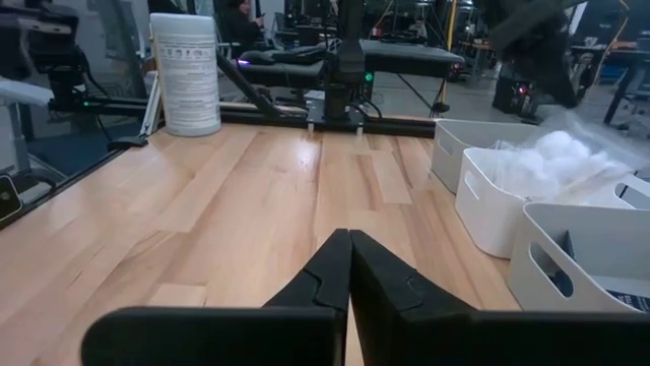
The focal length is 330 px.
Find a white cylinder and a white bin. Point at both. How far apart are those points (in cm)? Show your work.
White cylinder: pixel (184, 32), depth ≈ 55.7 cm
White bin: pixel (465, 128), depth ≈ 56.5 cm
Difference in the image plane ≈ 50.9 cm
Depth difference = 56.5 - 55.7 = 0.8 cm
Distance = √(difference in the image plane² + depth difference²) = √(50.9² + 0.8²) = 50.9 cm
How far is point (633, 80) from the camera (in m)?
3.958
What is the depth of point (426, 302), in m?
0.061
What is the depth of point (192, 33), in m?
0.563
